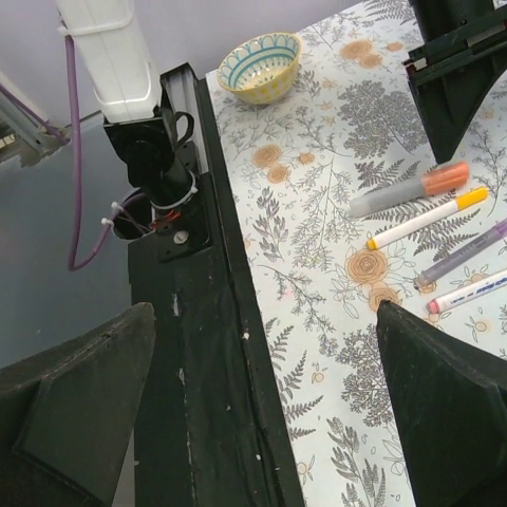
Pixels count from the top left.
How far ahead of the fingertips, along the gripper's axis, is the yellow-orange cap at (479,194) in cm? Return JSON.

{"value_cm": 21.9}

how far is the orange cap at (446,179) away from the gripper tips
Answer in cm. Return JSON.

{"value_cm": 32.4}

Sideways distance, fingertips to the yellow-orange cap at (479,194) in cm? Return JSON. Use signs: + is right.

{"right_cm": 20.0}

